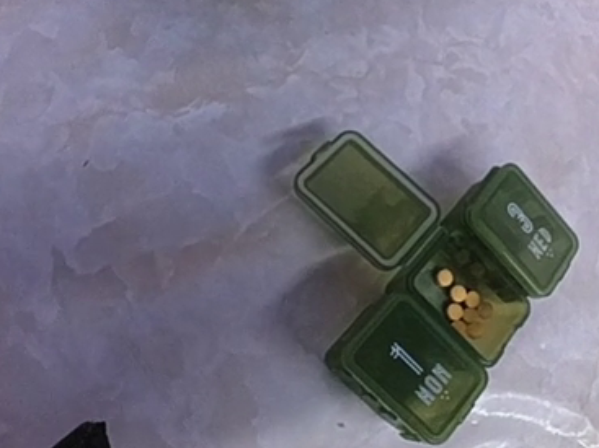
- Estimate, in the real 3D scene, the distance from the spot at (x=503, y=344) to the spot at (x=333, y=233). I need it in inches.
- 2.5 in
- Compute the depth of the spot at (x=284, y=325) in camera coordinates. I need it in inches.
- 6.8 in
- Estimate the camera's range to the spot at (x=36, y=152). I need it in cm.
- 16.3 cm
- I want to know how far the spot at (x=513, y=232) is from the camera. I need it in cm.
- 17.2 cm
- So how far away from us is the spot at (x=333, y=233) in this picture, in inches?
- 7.2 in
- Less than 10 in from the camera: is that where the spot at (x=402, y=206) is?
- yes
